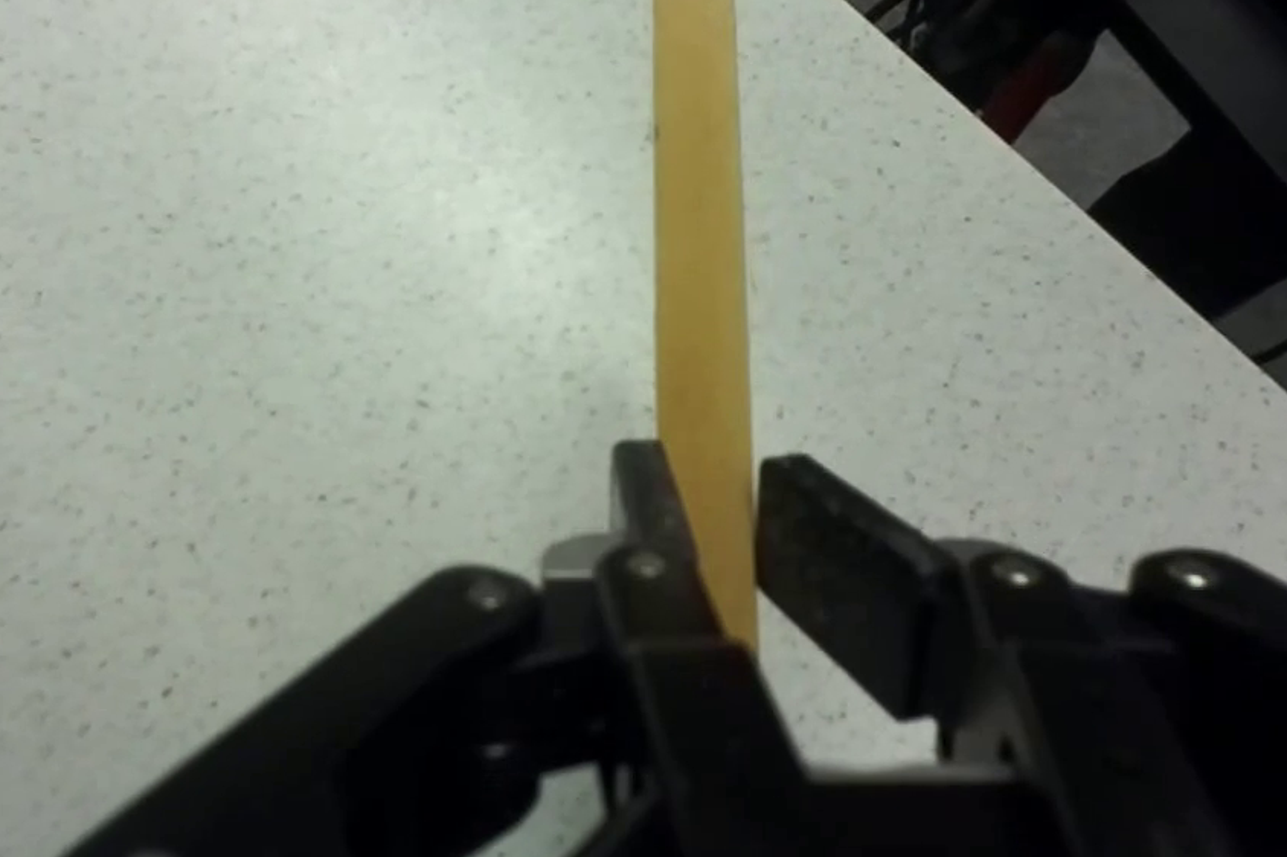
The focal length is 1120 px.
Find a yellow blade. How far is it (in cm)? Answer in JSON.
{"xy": [699, 177], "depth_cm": 17.5}
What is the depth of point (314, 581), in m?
0.252
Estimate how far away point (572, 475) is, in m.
0.261
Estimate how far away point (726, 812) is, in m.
0.082
